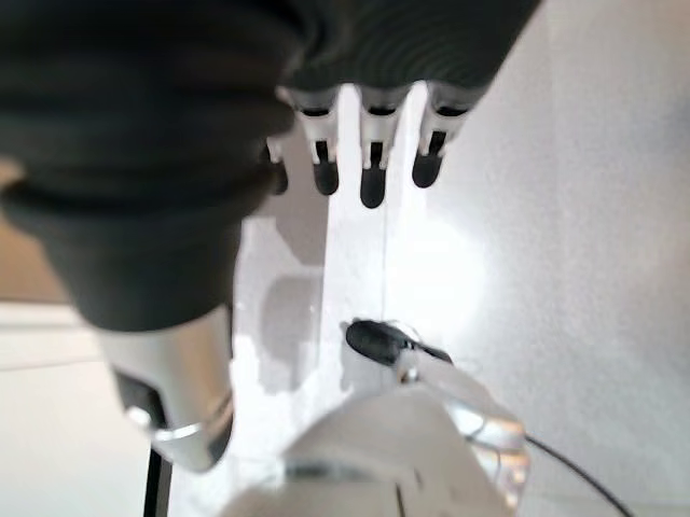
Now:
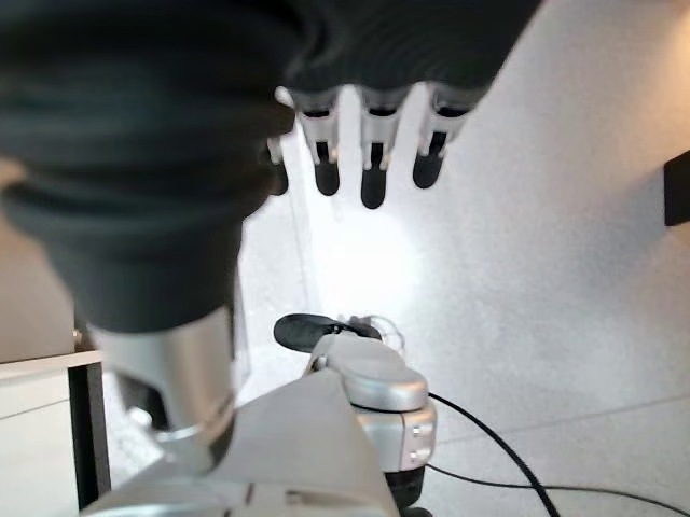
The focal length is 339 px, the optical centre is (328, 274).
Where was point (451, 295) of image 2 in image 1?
[537, 340]
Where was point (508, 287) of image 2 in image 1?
[605, 346]
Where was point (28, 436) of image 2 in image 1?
hidden
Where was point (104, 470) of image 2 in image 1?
hidden
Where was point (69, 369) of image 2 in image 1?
hidden
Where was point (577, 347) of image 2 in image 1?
[671, 429]
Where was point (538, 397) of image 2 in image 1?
[614, 472]
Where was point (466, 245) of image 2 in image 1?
[566, 291]
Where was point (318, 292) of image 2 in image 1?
[397, 305]
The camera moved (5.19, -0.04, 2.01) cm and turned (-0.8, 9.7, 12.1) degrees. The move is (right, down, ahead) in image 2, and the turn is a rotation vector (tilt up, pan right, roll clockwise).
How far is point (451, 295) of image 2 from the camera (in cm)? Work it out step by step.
Same point in image 1: (537, 340)
Lens distortion: small
Corrected for the turn = (537, 340) rotated by (0.8, -9.7, -12.1) degrees = (472, 294)
Disparity in x = 472 − 451 = 21 px
Pixels from centre = 472 − 328 = 144 px
Depth = (focal length × move right − pixels from centre × move ahead) / disparity = (339 × 5.19 − 144 × 2.01) / 21 = (1759.41 − 289.44) / 21 = 1469.97 / 21 = 70.0 cm
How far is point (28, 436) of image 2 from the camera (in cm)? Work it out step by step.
Same point in image 1: hidden, so can't triangulate
Depth ≈ 49.9 cm
